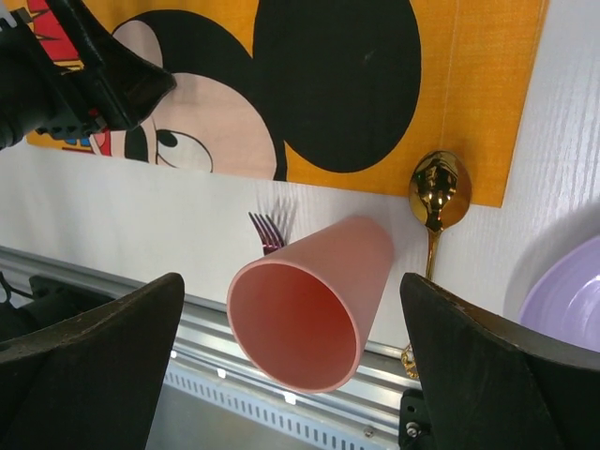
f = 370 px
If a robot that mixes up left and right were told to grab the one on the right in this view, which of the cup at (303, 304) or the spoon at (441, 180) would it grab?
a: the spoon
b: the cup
b
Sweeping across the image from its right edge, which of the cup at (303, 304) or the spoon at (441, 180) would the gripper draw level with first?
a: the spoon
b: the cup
a
